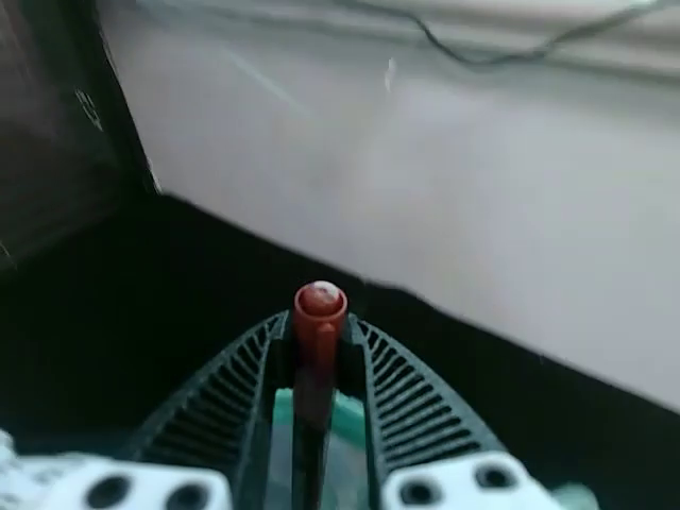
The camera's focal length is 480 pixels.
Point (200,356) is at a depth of 0.465 m.
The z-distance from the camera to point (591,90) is 0.289 m.
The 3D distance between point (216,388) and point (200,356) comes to 0.386 m.
